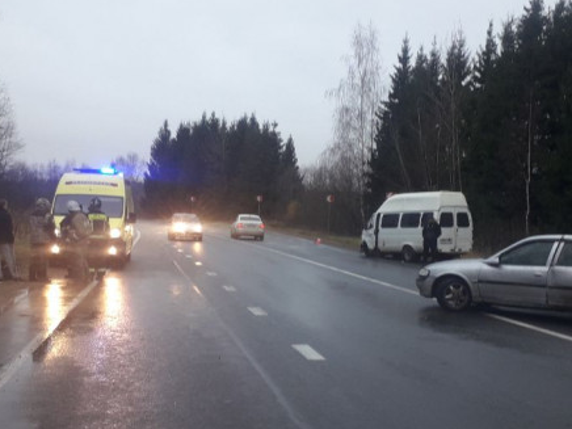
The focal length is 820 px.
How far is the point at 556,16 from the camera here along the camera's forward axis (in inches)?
1495

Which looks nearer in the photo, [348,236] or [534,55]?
[534,55]

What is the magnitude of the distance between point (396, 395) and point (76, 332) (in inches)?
219

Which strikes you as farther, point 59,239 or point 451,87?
point 451,87

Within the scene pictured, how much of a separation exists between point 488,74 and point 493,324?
29.9m

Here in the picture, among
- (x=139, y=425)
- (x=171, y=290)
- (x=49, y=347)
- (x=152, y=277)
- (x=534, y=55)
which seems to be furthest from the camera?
(x=534, y=55)

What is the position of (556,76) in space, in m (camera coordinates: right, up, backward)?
(11.71, 5.95, -35.95)

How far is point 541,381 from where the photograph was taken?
8.68m

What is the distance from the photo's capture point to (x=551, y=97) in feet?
117

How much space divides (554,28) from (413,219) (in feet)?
40.4

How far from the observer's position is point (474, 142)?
39.1 metres

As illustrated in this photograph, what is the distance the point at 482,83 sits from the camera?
158 feet

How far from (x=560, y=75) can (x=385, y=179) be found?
22947 mm

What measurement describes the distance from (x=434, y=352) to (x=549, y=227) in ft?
80.6

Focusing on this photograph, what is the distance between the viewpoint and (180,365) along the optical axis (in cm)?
920

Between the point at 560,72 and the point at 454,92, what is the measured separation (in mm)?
10601

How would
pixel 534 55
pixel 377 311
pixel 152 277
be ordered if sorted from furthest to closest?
pixel 534 55
pixel 152 277
pixel 377 311

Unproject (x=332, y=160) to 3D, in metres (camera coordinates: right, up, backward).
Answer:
(3.75, 4.34, -66.40)

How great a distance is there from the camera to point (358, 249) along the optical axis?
4114cm

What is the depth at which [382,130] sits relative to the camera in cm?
6108

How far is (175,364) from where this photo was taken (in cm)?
927

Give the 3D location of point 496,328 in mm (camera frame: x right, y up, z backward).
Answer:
(3214, -1746, -12573)
